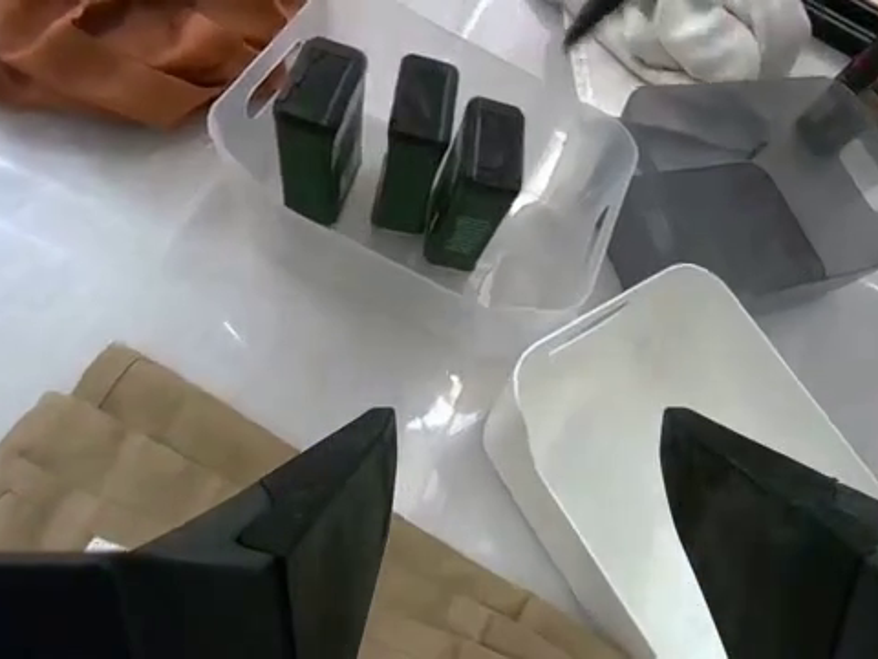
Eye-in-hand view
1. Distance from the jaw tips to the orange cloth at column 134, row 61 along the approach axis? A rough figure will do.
The orange cloth at column 134, row 61 is 24 cm ahead.
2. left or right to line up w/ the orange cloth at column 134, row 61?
Easy: left.
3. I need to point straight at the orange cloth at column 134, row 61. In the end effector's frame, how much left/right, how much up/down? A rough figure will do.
It's 19 cm left and 9 cm up in the gripper's frame.
